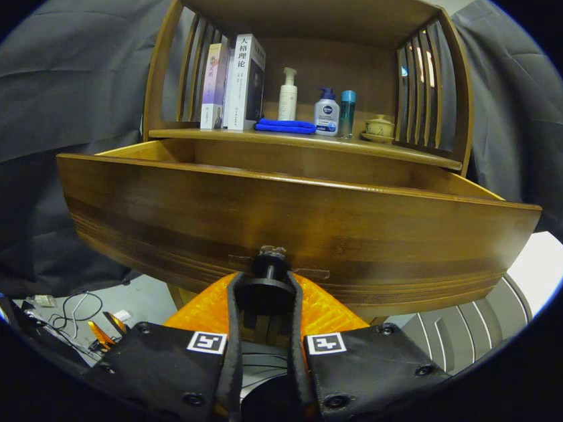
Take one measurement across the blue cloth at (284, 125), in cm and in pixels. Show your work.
True span ≈ 14.0 cm
Edge pixels: (256, 124), (317, 128)
Span in the image = √((317 − 256)² + (128 − 124)²) = 61 px
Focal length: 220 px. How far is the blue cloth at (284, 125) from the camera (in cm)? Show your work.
Distance = focal length × true span / span in the image = 220 × 14.0 / 61 = 50.5 cm
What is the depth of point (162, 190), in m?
0.14
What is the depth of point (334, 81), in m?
0.57
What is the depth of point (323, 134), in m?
0.52
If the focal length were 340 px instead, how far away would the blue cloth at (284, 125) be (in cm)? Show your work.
Distance = focal length × true span / span in the image = 340 × 14.0 / 61 = 78.0 cm
